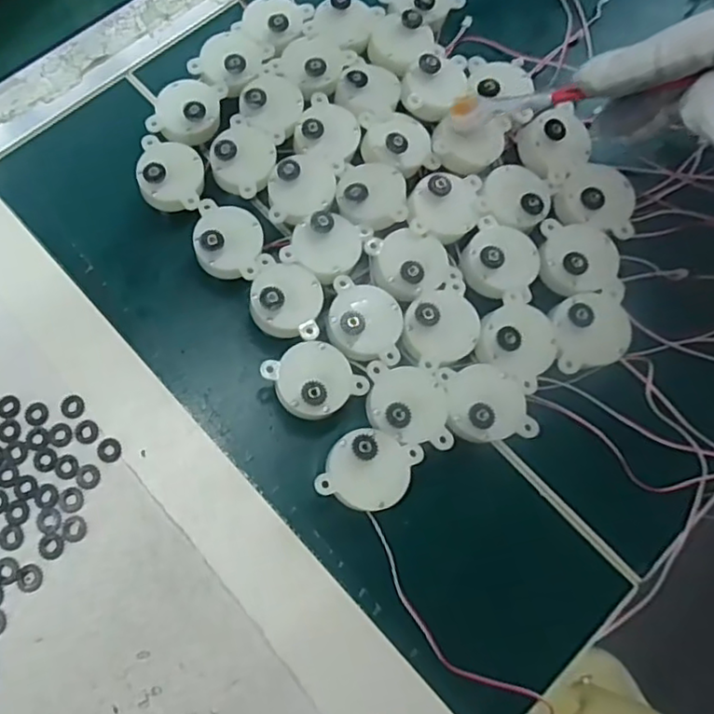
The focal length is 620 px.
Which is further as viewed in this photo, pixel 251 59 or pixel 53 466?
pixel 251 59

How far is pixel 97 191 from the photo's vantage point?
0.980ft

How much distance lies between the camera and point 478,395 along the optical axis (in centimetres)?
28.1

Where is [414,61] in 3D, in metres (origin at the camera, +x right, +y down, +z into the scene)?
(0.026, -0.151, 0.319)

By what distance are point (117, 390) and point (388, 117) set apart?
18.7 centimetres

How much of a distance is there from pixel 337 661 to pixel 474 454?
10.6 centimetres

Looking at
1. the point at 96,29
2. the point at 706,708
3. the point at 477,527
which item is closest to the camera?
the point at 477,527

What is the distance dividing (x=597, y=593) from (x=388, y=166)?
0.21 meters

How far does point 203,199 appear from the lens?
281mm

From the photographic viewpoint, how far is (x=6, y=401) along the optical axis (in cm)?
25.7

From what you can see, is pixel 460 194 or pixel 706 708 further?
pixel 706 708

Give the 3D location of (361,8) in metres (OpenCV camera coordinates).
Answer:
(0.000, -0.188, 0.329)

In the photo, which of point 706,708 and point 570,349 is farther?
point 706,708

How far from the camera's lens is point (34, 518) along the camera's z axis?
247 millimetres

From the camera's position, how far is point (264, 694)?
0.25 m

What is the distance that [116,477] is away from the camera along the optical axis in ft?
0.85

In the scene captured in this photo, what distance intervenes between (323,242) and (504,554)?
157 mm

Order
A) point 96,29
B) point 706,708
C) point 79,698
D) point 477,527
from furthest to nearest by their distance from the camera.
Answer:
point 706,708 > point 96,29 > point 477,527 > point 79,698

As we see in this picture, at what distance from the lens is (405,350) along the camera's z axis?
0.923ft

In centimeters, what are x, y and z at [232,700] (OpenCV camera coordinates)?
(-5.1, 13.4, 24.7)

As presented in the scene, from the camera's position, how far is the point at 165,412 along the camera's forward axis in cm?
27.3

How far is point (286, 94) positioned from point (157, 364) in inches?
5.93

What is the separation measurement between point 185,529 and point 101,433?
0.06 m
